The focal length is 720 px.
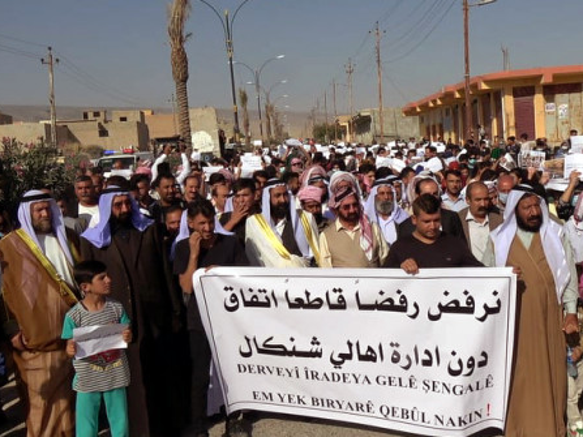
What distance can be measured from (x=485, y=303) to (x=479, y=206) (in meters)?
1.28

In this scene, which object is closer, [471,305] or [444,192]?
[471,305]

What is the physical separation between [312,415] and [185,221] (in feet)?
5.95

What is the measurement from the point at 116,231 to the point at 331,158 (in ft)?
45.0

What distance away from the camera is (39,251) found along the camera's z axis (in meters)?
4.74

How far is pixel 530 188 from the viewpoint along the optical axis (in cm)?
448

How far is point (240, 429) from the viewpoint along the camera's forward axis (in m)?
5.09

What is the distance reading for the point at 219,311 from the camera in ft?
16.1

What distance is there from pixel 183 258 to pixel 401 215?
2363 millimetres

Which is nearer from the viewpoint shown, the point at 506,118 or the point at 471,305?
the point at 471,305

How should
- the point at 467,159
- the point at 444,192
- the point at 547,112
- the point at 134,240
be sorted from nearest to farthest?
the point at 134,240
the point at 444,192
the point at 467,159
the point at 547,112

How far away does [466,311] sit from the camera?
4.22 metres

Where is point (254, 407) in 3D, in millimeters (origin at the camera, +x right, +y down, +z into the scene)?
(-246, 1296, 4961)

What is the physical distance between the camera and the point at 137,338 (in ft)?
16.1

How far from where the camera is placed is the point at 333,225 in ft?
17.3

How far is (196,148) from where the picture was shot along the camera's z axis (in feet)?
80.4

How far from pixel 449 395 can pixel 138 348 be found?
206cm

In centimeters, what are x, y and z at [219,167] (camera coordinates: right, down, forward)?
(-138, -99, 1420)

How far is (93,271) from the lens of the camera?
4371mm

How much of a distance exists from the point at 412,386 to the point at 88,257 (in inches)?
90.0

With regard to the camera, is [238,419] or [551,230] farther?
[238,419]

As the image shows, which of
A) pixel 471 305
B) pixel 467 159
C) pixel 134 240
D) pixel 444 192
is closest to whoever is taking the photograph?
pixel 471 305

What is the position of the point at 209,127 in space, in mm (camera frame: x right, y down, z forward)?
(-7033, -7902, 63109)
